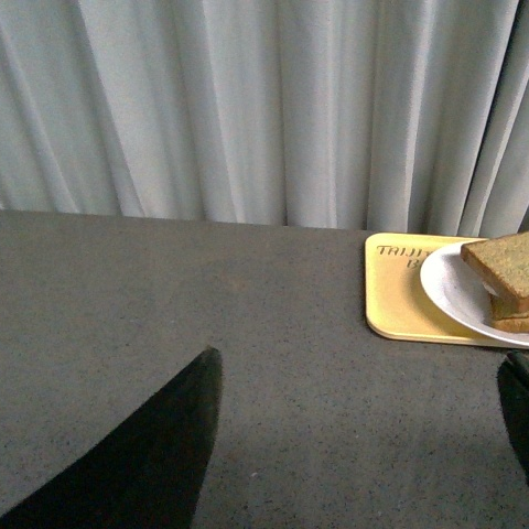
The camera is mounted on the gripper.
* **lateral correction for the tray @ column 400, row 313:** 8.8 cm to the right.
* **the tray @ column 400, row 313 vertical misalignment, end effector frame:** 23.1 cm down.
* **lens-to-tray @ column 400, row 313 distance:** 51.4 cm.
